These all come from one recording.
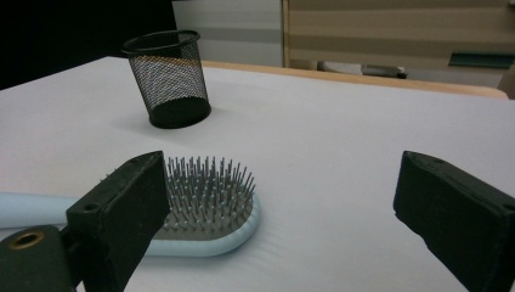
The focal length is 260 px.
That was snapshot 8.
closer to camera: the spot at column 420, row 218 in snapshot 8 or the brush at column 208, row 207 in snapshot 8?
spot at column 420, row 218 in snapshot 8
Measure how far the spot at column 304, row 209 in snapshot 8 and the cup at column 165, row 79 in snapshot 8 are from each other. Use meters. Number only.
0.206
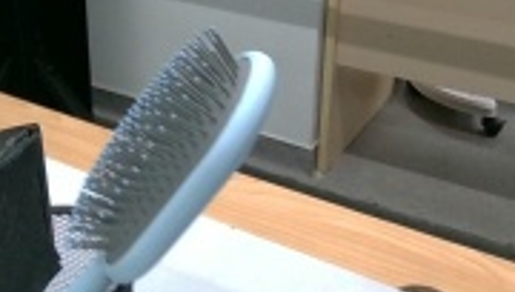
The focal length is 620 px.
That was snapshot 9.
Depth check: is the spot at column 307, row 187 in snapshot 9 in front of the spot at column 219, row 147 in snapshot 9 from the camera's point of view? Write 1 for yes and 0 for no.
0
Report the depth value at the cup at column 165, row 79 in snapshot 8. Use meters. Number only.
0.293
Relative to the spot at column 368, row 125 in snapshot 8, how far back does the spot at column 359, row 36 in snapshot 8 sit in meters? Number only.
0.999
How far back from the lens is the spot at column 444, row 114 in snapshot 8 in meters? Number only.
0.299
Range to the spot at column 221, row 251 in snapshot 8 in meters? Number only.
0.171
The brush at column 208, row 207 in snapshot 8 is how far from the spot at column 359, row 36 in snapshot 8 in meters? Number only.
1.367
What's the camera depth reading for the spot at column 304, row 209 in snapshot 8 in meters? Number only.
0.201
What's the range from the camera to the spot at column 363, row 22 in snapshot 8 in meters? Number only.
1.251
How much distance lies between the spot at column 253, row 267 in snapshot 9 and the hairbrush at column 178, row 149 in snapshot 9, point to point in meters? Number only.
0.218
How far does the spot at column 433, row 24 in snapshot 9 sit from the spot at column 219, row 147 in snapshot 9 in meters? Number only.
1.254
